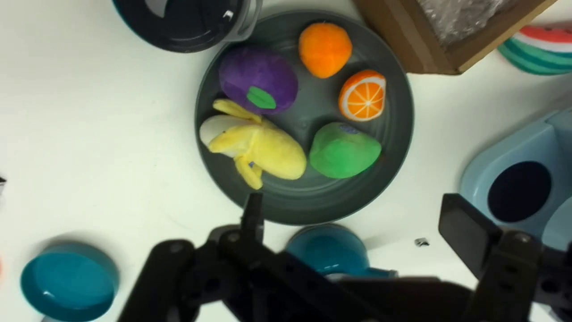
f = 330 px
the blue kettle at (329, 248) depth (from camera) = 40 centimetres.
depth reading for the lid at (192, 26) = 28 centimetres.
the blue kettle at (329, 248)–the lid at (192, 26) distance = 29 centimetres.
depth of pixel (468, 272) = 50 centimetres.
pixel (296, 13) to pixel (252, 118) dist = 12 centimetres.
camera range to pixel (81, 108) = 37 centimetres.
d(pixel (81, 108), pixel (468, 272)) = 57 centimetres.
